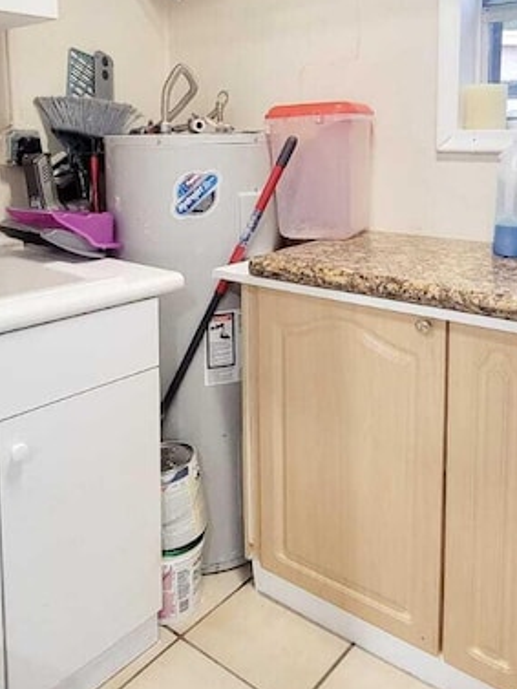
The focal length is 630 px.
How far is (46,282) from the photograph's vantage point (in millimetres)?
1384

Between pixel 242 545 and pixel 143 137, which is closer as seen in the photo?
pixel 143 137

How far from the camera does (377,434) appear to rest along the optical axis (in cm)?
139

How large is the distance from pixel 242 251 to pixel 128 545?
70 centimetres

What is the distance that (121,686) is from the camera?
1533 mm

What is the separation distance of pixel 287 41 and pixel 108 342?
3.55ft

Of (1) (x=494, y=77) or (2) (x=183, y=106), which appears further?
(2) (x=183, y=106)

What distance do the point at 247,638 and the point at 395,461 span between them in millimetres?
581

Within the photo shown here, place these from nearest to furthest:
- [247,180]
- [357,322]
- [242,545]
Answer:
[357,322]
[247,180]
[242,545]

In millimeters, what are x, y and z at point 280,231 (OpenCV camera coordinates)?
(63, -336, 1765)

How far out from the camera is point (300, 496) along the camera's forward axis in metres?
1.59

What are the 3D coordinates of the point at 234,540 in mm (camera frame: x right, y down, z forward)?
(-60, 486, 1856)

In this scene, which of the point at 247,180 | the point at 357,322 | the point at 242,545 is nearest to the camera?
the point at 357,322

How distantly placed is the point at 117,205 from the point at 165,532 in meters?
0.80

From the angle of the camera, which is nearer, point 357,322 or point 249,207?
point 357,322

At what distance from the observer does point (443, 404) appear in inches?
49.8

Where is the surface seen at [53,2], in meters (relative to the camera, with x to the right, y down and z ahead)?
(-0.46, -0.77, 1.30)

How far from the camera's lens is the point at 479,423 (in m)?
1.22

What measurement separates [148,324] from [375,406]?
50 centimetres

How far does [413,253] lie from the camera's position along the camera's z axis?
148cm

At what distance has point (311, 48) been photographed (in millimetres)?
1713

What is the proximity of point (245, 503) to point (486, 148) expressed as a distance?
1.09m

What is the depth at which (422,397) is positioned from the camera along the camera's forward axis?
129cm
